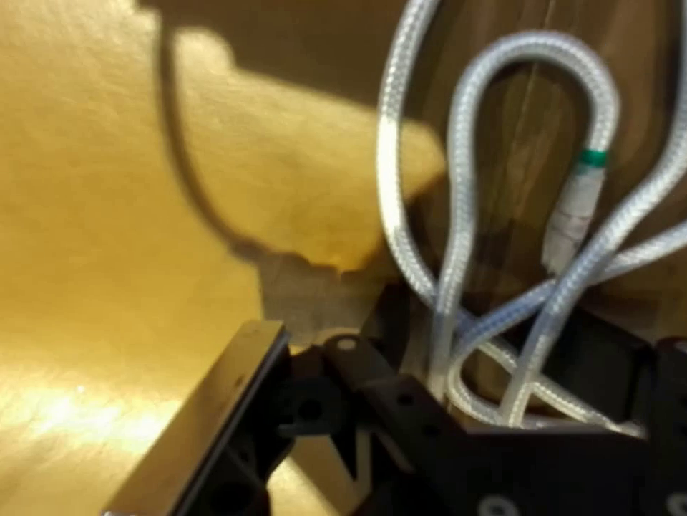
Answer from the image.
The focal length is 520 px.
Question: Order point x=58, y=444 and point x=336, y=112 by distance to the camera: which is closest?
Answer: point x=336, y=112

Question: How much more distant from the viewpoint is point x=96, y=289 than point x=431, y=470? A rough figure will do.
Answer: about 8 centimeters

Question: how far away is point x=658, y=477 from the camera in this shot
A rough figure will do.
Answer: about 7 centimeters

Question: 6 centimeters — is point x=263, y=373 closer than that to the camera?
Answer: no

